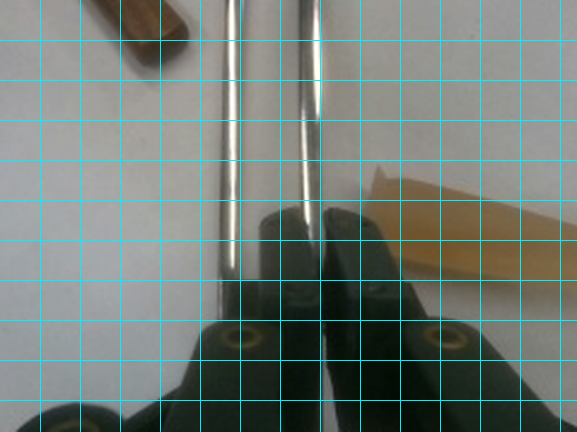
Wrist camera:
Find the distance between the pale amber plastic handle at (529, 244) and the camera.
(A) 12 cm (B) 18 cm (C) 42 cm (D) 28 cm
A
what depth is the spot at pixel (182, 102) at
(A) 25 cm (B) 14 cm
B
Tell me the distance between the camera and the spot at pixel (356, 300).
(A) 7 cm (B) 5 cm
A
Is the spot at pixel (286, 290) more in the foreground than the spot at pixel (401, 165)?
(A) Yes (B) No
A
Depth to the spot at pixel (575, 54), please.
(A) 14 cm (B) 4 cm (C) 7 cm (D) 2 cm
A
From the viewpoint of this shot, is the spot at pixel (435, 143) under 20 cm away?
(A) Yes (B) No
A
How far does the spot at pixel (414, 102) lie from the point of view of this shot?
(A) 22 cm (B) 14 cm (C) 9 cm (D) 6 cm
B
